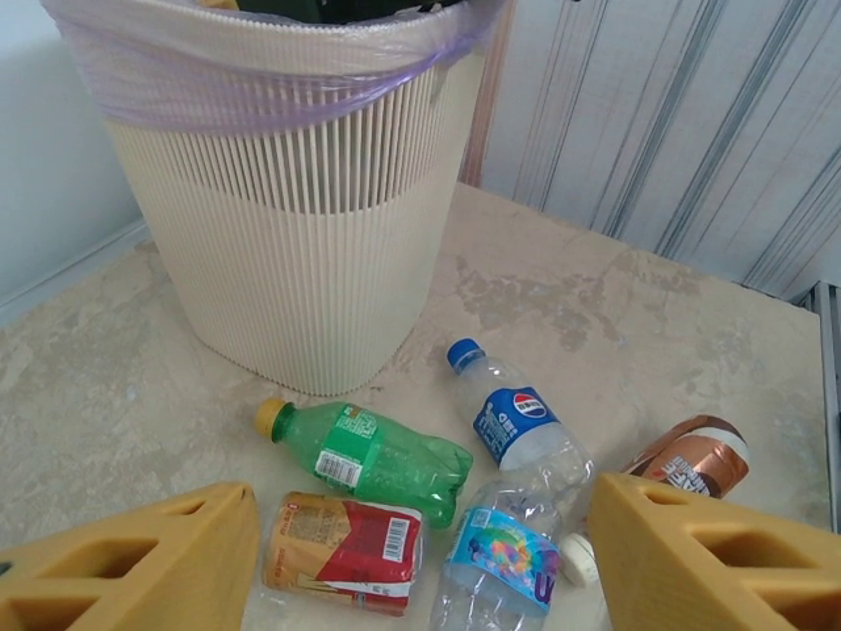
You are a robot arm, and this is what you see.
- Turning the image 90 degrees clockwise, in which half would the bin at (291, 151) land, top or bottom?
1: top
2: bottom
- 1
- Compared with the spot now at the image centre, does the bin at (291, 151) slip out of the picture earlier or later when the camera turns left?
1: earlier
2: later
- 2
